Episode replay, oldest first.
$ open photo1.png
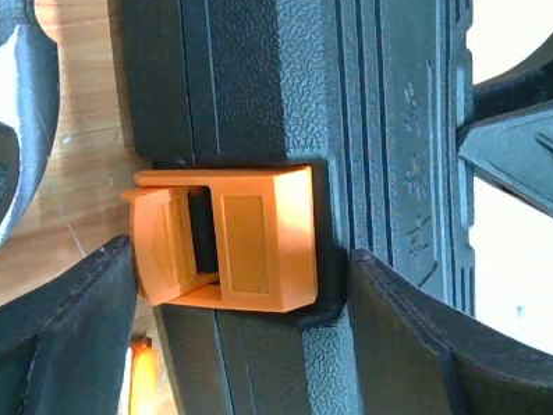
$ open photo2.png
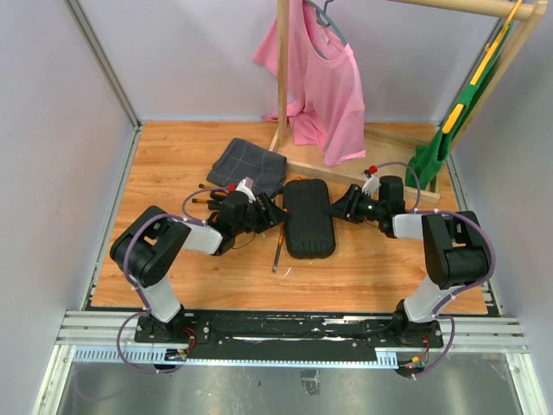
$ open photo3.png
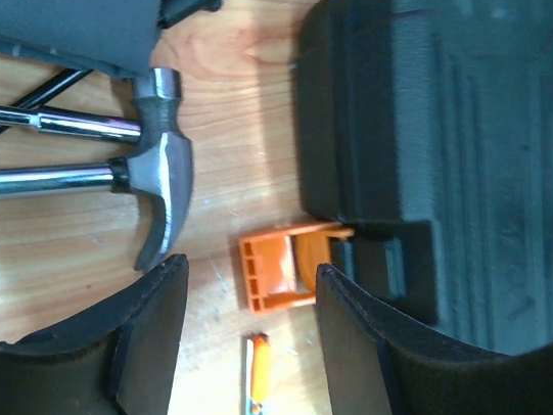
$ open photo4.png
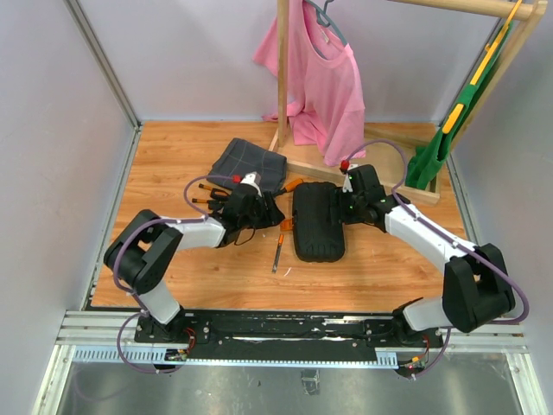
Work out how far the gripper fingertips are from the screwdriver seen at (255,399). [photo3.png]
75 millimetres
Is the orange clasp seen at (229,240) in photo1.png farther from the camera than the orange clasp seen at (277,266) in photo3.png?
no
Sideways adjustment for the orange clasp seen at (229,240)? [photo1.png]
left 3 millimetres
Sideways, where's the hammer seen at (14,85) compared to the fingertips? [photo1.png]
left 51 millimetres
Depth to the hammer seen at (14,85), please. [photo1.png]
122 millimetres
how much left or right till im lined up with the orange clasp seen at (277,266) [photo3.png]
right 12 millimetres
